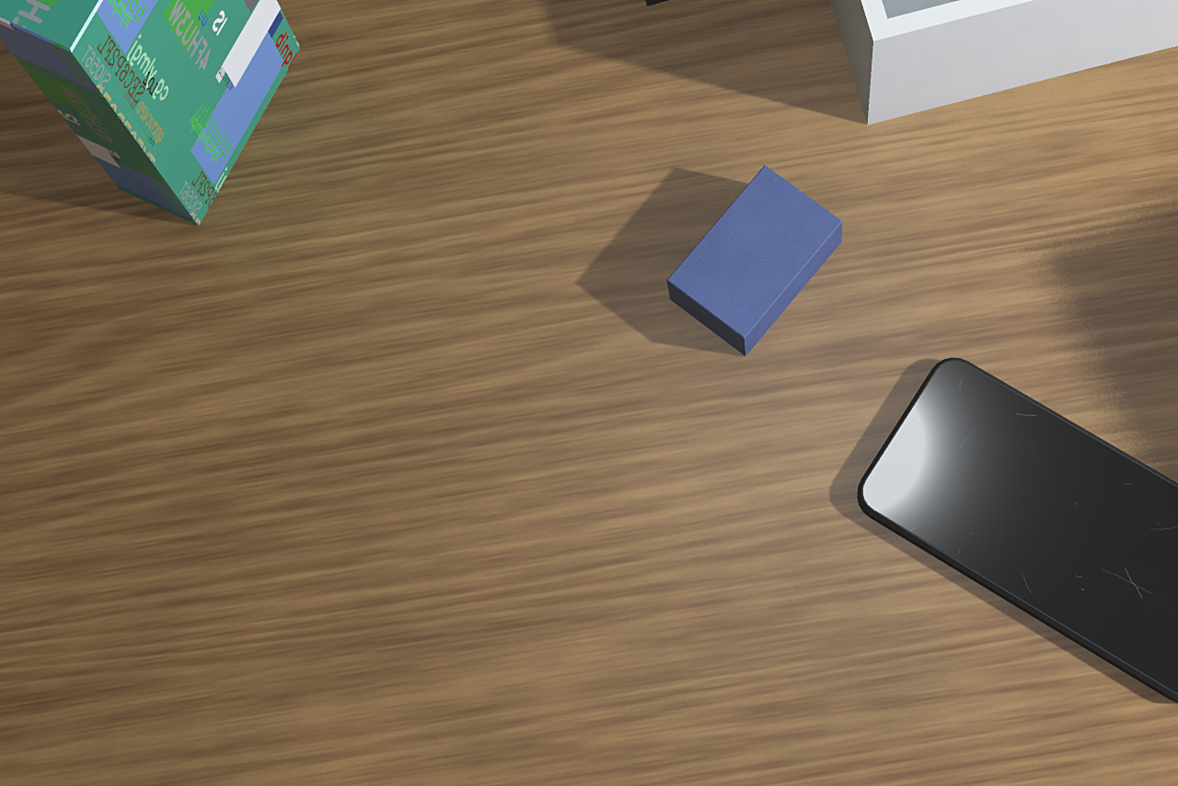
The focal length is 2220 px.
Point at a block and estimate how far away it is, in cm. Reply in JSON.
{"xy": [755, 260], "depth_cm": 82.5}
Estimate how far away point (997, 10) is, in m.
0.789
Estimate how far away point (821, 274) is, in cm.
84.5
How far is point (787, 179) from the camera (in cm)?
85.7
